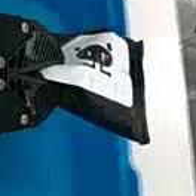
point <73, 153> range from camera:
13 inches
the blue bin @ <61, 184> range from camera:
13 inches
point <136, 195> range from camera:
11 inches
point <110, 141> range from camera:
12 inches
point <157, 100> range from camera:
17 inches
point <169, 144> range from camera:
17 inches
